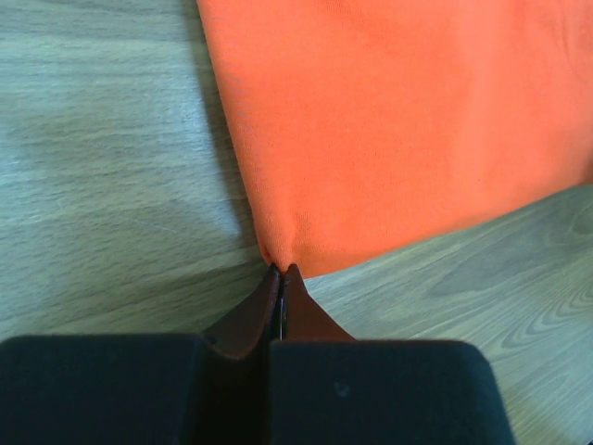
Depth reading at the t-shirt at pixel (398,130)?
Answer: 16.1 centimeters
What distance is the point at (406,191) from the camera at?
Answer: 16.8 centimeters
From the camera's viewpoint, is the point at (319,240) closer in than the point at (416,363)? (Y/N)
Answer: N
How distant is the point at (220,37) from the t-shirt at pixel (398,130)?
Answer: 8.5 centimeters
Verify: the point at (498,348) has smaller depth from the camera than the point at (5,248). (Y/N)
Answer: N
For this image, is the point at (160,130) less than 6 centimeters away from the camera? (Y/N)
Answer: N
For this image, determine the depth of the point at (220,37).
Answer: 12.0 centimeters
